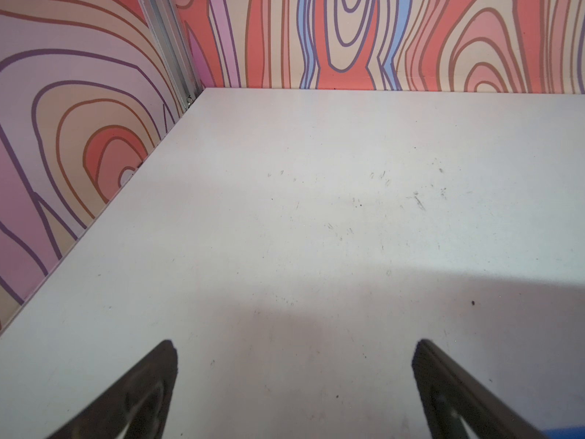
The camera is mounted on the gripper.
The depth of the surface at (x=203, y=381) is one hundred fifty-five millimetres.
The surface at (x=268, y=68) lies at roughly four hundred seven millimetres from the camera.
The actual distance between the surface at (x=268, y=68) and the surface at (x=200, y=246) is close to three hundred twenty-three millimetres.
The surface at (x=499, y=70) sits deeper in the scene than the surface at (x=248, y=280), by one hundred fifty-three millimetres.
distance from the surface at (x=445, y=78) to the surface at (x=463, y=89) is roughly thirty-three millimetres
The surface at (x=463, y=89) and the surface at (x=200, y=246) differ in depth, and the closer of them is the surface at (x=200, y=246).
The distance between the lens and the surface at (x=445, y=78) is three hundred sixty-six millimetres.
